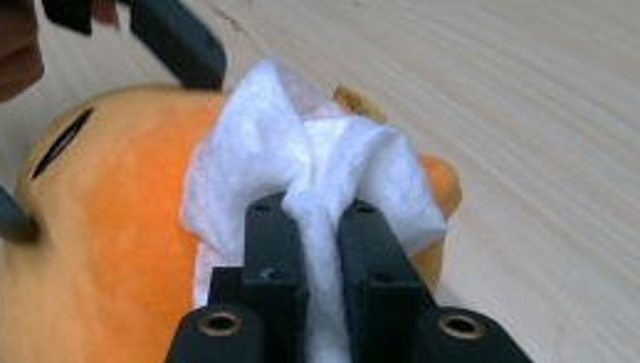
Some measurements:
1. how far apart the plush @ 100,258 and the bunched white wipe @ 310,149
0.046 metres
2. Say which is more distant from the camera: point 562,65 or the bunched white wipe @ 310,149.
point 562,65
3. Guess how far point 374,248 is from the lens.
0.083 metres
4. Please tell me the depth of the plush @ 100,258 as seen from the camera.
0.100 metres
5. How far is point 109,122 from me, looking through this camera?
0.132 metres
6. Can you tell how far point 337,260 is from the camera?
0.090 metres
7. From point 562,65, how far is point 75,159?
0.281 metres
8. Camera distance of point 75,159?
0.126 metres
